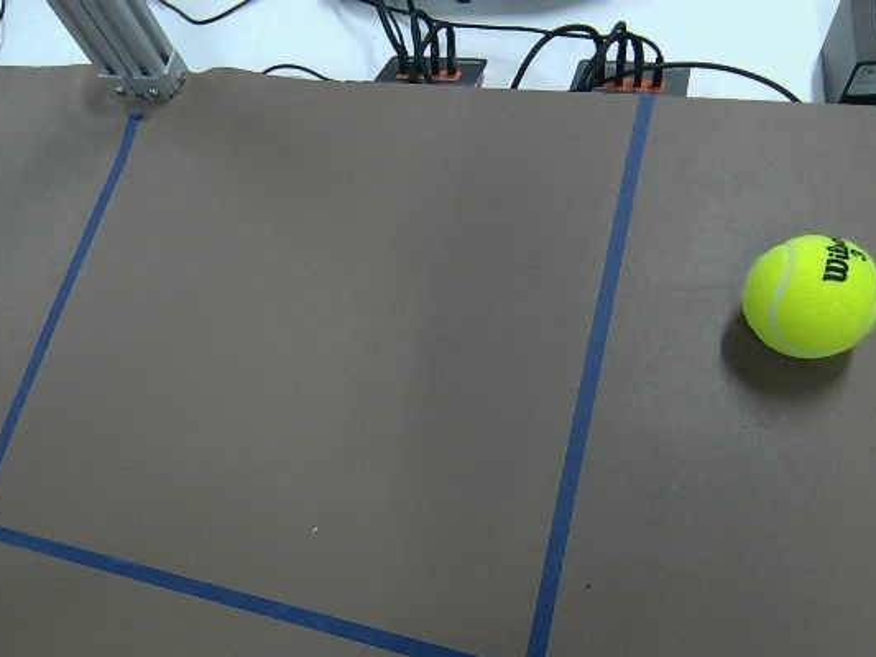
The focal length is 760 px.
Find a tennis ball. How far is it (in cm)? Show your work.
Position in the image: (814, 294)
Edges: (813, 235), (813, 357)
Size in pixels = 357 - 235 = 122 px
Actual size ≈ 6.6 cm
Depth = focal length · actual size / size in pixels = 760 · 6.6 / 122 = 41.1 cm
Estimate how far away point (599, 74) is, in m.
0.623
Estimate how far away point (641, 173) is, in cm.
51.3
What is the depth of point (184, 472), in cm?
51.1
